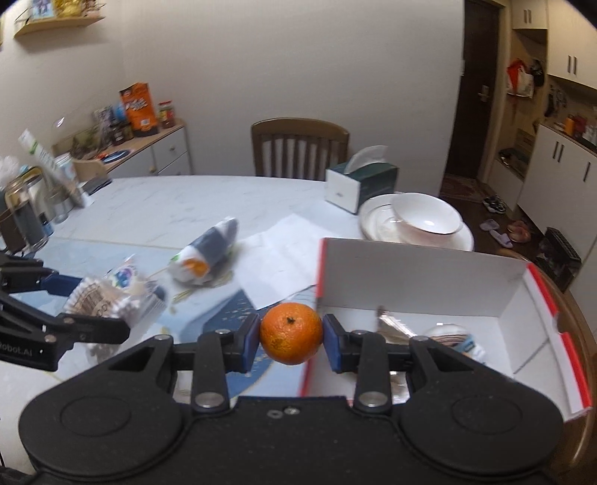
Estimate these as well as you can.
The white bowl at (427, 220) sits 41.1 centimeters from the camera.
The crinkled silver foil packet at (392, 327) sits 29.4 centimeters from the camera.
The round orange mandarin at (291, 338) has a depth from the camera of 12.5 centimeters.
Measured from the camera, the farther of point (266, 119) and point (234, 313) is point (266, 119).
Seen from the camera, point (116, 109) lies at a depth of 103.5 centimeters.
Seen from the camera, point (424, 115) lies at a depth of 104.3 centimeters.
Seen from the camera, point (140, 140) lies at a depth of 102.6 centimeters.
